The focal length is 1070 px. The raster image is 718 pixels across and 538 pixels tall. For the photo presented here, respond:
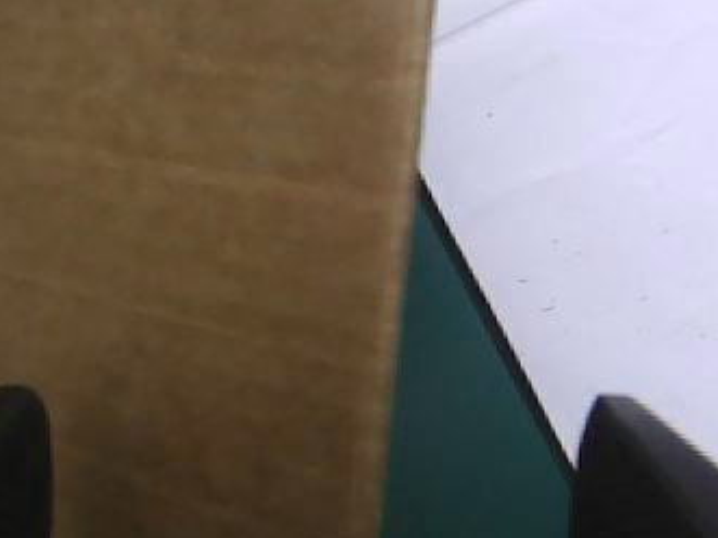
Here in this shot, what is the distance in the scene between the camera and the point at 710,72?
9.58 inches

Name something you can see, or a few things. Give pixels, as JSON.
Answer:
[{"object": "raised box wall", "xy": [152, 150]}]

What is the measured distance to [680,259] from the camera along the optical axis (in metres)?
0.248

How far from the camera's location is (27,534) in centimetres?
11.3

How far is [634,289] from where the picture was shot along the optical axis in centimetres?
24.8

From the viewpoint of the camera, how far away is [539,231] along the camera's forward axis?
24.5 cm

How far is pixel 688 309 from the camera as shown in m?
0.249

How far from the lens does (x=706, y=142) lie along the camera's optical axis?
0.245 meters

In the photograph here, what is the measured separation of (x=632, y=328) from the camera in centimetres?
24.9

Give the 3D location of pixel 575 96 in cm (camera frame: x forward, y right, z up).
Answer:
(24.3, 4.9, 3.9)
